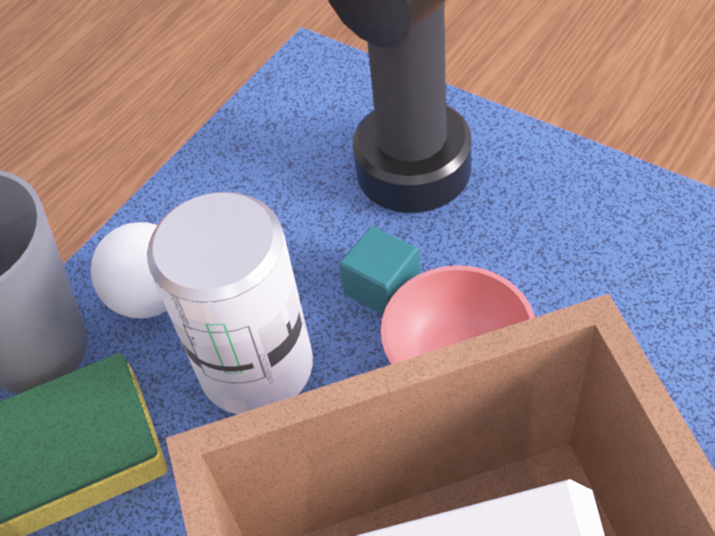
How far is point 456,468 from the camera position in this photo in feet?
1.58

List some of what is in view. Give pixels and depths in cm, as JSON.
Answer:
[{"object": "cube", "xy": [378, 268], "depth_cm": 54.2}, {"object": "can", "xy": [232, 299], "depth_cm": 43.7}]

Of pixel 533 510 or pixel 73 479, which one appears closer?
pixel 533 510

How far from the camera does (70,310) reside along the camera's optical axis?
53.0 centimetres

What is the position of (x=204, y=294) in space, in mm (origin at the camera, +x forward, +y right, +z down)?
(434, -70, 12)

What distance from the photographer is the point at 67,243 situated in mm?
1482

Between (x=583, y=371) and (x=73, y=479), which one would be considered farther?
(x=73, y=479)

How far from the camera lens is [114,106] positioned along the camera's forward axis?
5.434ft

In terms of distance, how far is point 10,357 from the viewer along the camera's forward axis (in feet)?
1.67

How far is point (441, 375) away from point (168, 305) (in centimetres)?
14.0

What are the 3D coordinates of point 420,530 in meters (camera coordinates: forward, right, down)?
(0.340, 0.023, 0.094)

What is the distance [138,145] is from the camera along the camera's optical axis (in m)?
1.60

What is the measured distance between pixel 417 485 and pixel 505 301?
0.12m

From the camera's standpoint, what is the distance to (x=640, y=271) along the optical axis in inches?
22.27

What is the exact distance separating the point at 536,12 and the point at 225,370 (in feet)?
4.53

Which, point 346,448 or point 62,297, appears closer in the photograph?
point 346,448

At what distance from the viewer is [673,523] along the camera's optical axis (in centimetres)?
38.9

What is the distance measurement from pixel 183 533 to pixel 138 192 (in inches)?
9.62
